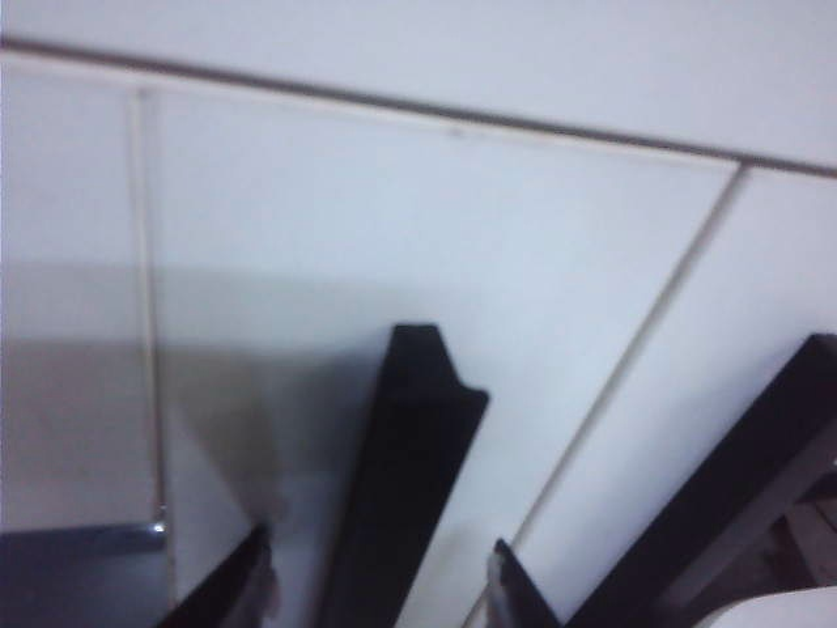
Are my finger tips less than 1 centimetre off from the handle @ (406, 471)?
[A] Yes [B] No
B
